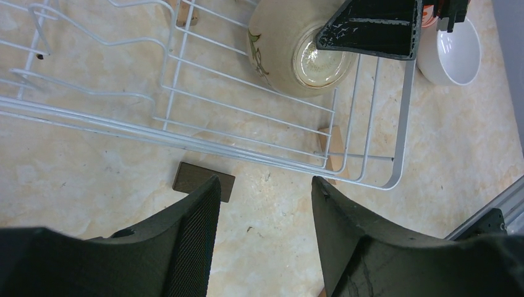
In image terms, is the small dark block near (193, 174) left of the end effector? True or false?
true

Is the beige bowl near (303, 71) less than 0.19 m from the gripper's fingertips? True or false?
true

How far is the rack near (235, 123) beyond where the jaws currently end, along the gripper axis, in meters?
About 0.139 m, forward only.

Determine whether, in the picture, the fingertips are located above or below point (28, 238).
The fingertips appear above point (28, 238) in the picture.

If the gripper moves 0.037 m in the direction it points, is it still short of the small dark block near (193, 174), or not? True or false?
true

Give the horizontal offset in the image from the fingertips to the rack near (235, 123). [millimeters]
Should be 36 mm left.

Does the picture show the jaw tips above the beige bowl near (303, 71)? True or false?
False.

